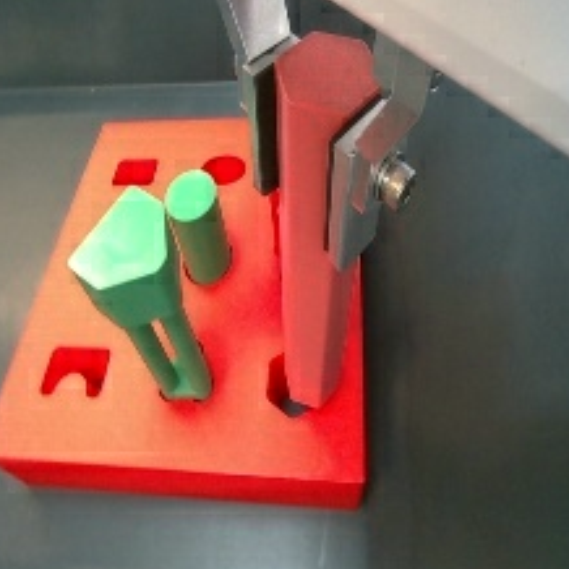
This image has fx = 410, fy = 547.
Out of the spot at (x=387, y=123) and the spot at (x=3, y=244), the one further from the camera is the spot at (x=3, y=244).
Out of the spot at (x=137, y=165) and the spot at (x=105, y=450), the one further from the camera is the spot at (x=137, y=165).
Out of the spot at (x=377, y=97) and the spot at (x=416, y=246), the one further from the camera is the spot at (x=416, y=246).
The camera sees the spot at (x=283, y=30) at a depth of 13.2 centimeters.
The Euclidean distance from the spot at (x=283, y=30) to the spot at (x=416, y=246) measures 18.5 centimeters.
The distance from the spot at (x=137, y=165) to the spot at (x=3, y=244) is 15.1 centimeters.
